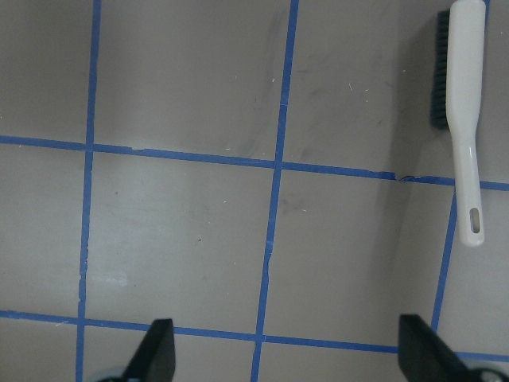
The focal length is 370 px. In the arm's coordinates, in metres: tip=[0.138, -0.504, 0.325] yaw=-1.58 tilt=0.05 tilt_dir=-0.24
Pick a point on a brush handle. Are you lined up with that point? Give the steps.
Brush handle: at (471, 224)
Where the gripper would land: (264, 222)
Gap right in the image ≈ 0.224 m
Gap up in the image ≈ 0.004 m
Image right, in the arm's axes = (cos(yaw), sin(yaw)) = (cos(-1.58), sin(-1.58)) = (-0.009, -1.000)
Image up, in the arm's axes = (-sin(yaw), cos(yaw)) = (1.000, -0.009)
Move = gap right × image right + gap up × image up = 0.224 × (-0.009, -1.000) + 0.004 × (1.000, -0.009) = (0.002, -0.224) m
Goal = tip + move = (0.138, -0.504) + (0.002, -0.224) = (0.140, -0.728) m
Length of the move = √(0.002² + (-0.224)²) = 0.224 m
Lined up (within 0.02 m)? 0.224 ≥ 0.02, so no
